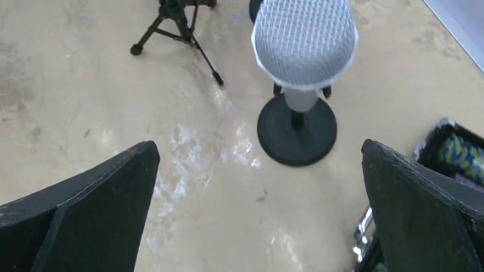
Input: Is the tripod @ (173, 2) further left than the gripper is? Write 1 for yes and 0 for no.
Output: 1
Input: Before grasping the microphone @ (305, 36), does the gripper need to go left? Write 1 for yes and 0 for no.
Output: 0
Input: How far in front of the tool tip does the tripod @ (173, 2) sit along the approach axis, ignoring sideways offset? (Unit: cm) Number only.
Output: 35.2
Input: Determine if the end effector, advanced 3 cm along its pointing direction, would still be short of the microphone @ (305, 36). Write 1 for yes and 0 for no.
Output: 1
